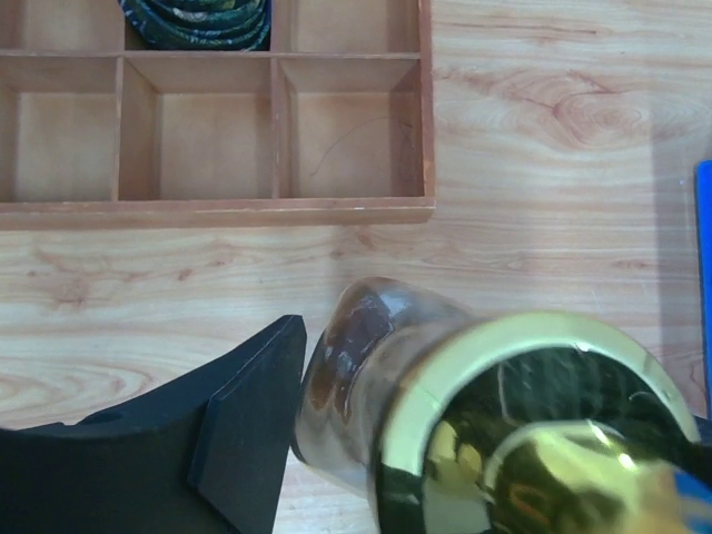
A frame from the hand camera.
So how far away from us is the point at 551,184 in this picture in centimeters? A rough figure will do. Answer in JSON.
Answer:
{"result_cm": 31}
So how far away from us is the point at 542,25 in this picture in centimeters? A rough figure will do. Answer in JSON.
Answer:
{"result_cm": 32}
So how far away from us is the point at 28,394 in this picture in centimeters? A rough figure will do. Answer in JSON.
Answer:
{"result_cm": 31}
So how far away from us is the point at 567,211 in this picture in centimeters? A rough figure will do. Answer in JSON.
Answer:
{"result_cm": 31}
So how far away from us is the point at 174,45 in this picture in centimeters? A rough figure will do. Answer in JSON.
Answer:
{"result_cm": 28}
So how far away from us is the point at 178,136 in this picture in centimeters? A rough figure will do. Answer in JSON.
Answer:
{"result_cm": 32}
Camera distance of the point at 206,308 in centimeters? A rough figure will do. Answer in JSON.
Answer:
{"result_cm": 31}
